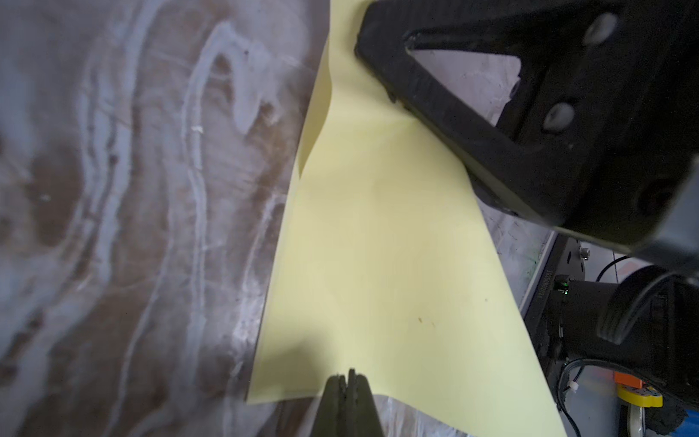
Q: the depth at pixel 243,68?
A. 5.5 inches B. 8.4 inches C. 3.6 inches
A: C
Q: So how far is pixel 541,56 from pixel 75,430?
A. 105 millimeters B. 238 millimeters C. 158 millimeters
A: C
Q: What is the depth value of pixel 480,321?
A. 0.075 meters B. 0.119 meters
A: B
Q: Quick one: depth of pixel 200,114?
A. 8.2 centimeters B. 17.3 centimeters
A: A
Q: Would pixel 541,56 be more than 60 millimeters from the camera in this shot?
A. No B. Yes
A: B
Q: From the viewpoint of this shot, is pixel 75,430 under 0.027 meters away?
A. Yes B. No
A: B
